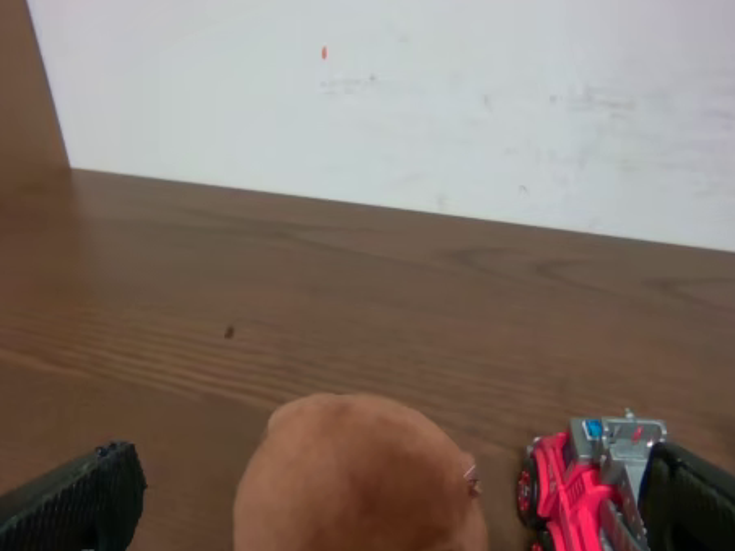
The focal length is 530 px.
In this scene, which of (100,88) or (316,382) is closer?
(316,382)

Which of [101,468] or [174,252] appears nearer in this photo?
[101,468]

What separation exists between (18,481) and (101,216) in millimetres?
356

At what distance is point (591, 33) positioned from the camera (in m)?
0.49

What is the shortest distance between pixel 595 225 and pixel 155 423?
0.48m

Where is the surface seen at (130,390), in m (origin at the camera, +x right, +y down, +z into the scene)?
(-0.156, 0.076, 0.350)

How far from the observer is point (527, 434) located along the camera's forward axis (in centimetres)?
32.6

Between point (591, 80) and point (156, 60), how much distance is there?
47.5 centimetres

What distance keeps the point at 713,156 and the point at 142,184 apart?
2.104 ft

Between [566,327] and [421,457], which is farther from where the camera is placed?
[566,327]

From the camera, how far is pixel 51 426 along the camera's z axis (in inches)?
12.68

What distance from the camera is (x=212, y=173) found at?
66.5 centimetres

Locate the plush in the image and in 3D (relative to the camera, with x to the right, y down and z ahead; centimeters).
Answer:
(356, 494), at (-0.4, 8.2, 19.7)

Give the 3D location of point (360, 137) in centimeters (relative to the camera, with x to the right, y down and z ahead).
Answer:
(-0.8, -15.5, 59.6)

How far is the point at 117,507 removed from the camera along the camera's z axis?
0.09 metres

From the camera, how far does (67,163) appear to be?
27.72 inches

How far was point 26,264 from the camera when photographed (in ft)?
1.61

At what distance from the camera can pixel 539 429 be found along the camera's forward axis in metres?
0.33

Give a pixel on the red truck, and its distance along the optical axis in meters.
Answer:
[584,503], 0.221 meters
